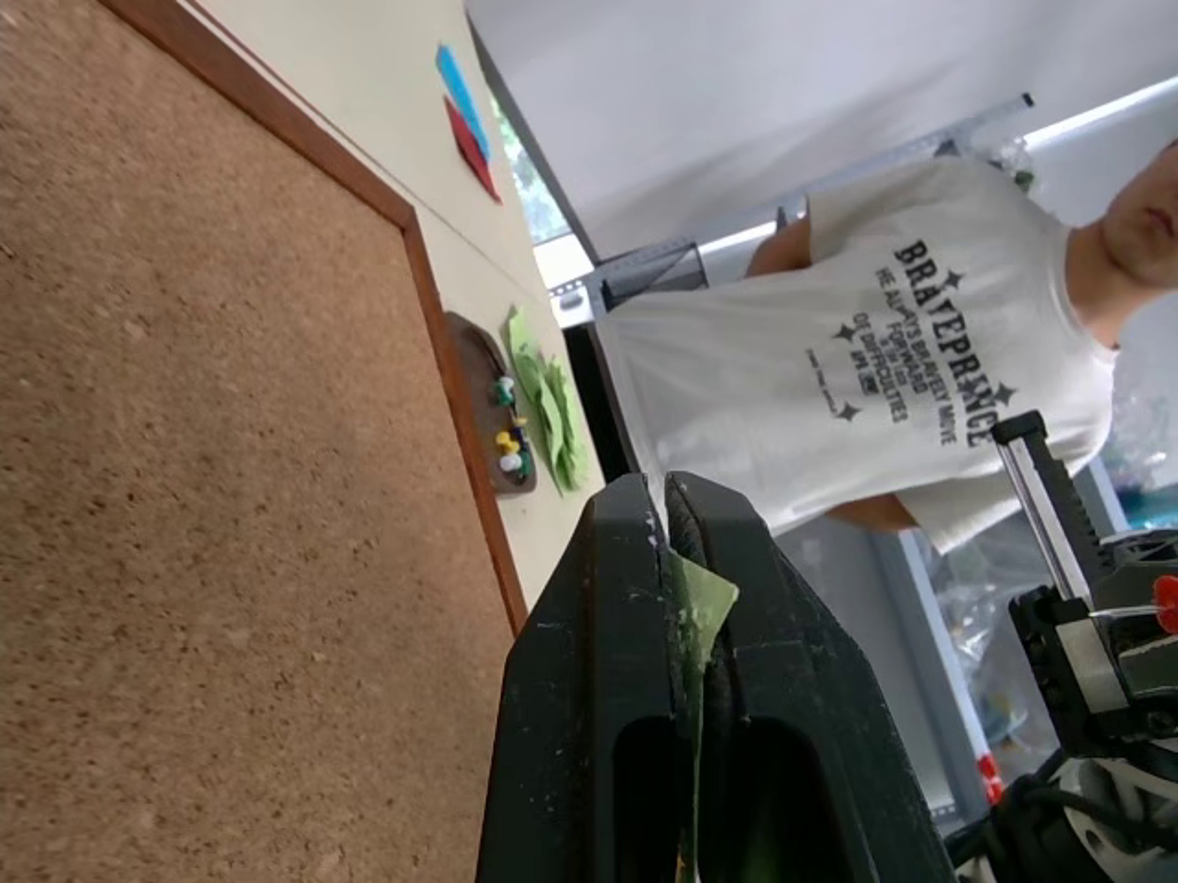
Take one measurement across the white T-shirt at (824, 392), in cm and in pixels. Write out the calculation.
Actual size ≈ 56.8 cm
Edge pixels: (638, 462), (1068, 302)
Size in the image = sqrt((1068 - 638)^2 + (462 - 302)^2) = 459 px
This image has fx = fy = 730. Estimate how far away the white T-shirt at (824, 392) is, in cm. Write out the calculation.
Distance = focal length * actual size / size in the image = 730 * 56.8 / 459 = 90.3 cm
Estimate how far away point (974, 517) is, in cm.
97.4
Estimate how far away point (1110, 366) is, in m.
0.916
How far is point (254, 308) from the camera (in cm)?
17.9
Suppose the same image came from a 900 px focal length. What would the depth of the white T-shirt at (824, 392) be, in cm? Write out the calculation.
Distance = focal length * actual size / size in the image = 900 * 56.8 / 459 = 111.4 cm
